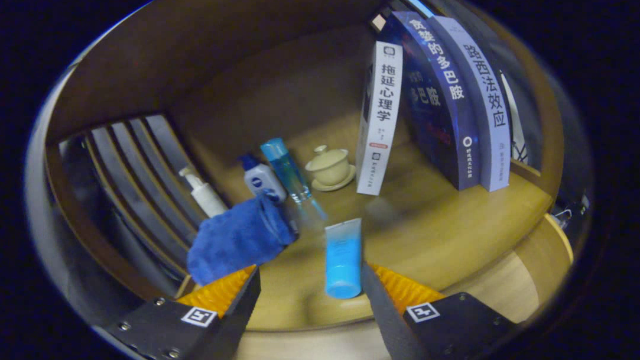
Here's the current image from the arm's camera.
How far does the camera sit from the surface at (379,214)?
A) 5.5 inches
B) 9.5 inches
B) 9.5 inches
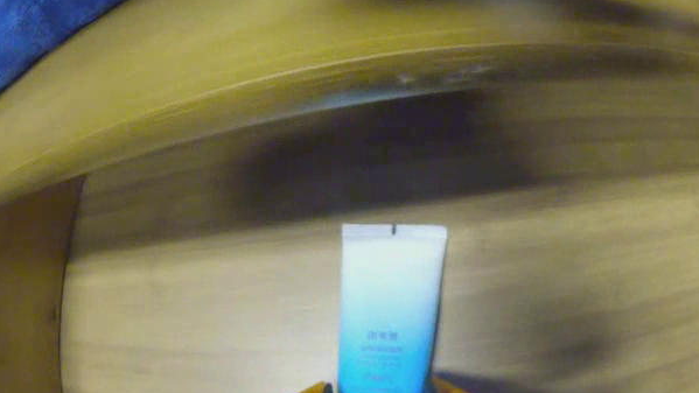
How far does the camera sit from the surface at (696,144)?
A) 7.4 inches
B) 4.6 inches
A) 7.4 inches
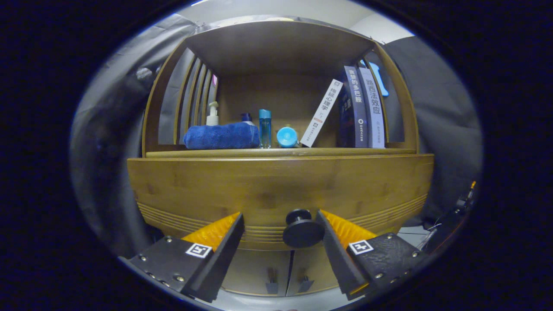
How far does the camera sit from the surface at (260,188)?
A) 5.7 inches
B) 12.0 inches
A) 5.7 inches
